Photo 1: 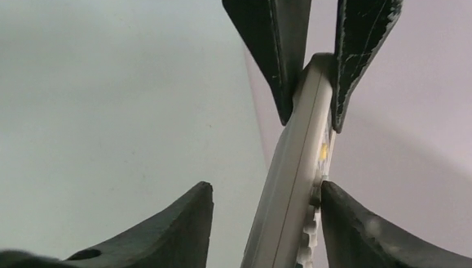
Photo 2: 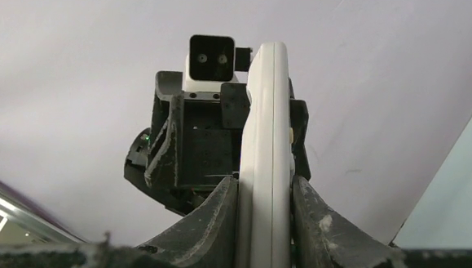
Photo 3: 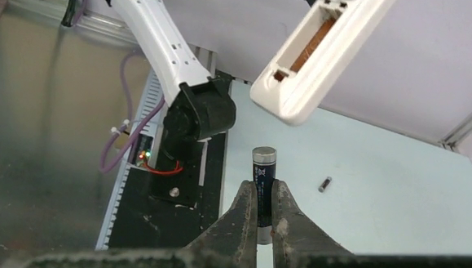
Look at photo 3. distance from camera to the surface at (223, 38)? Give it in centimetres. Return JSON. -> {"answer_cm": 79.4}
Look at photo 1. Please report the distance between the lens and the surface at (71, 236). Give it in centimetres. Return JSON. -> {"answer_cm": 35.7}
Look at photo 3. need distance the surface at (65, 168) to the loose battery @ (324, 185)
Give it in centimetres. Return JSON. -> {"answer_cm": 44.0}
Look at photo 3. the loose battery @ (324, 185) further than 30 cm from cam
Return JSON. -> {"answer": true}
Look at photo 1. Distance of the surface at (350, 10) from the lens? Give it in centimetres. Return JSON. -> {"answer_cm": 13.0}
